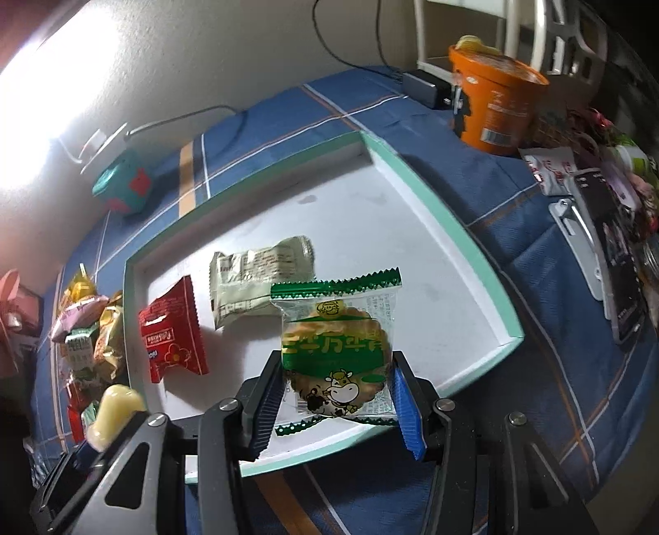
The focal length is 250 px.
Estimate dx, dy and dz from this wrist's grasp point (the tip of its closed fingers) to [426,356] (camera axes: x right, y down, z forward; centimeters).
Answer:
(6.1, 0.8, 2.8)

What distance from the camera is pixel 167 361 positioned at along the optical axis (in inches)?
5.83

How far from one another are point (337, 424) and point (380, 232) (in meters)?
0.146

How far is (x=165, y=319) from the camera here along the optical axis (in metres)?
0.155

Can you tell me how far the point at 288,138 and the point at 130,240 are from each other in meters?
0.259

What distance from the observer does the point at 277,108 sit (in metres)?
0.312

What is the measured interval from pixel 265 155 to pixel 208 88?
0.204m

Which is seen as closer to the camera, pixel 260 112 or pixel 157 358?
pixel 157 358

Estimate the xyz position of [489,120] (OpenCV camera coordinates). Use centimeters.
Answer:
(16.0, -17.5, 18.1)

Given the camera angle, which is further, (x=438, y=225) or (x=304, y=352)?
(x=438, y=225)

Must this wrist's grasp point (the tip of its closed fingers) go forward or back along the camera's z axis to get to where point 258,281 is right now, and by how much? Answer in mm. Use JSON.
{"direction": "forward", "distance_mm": 47}

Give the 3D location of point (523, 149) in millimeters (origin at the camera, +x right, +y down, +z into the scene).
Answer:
(226, -167, 204)

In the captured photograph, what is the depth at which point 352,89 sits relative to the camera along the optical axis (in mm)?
304

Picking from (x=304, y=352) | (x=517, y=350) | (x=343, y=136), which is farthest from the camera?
(x=343, y=136)

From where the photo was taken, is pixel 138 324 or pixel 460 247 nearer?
pixel 460 247

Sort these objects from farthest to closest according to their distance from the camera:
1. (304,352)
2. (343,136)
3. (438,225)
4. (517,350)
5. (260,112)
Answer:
1. (260,112)
2. (343,136)
3. (438,225)
4. (517,350)
5. (304,352)

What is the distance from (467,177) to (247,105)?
0.372 m

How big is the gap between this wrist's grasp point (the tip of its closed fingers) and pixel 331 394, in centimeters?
2.8

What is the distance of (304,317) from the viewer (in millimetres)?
112

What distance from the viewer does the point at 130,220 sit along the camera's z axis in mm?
287

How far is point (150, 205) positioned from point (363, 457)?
1.307 feet

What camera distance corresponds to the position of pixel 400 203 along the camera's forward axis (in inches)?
8.06

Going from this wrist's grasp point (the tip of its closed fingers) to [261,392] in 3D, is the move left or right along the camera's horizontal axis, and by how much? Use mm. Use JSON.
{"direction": "left", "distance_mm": 27}

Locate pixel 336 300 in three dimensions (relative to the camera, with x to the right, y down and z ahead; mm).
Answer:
(1, 5, 114)

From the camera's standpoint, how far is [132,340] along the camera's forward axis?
7.07 inches

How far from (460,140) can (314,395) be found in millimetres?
297

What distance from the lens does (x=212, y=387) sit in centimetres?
17.3
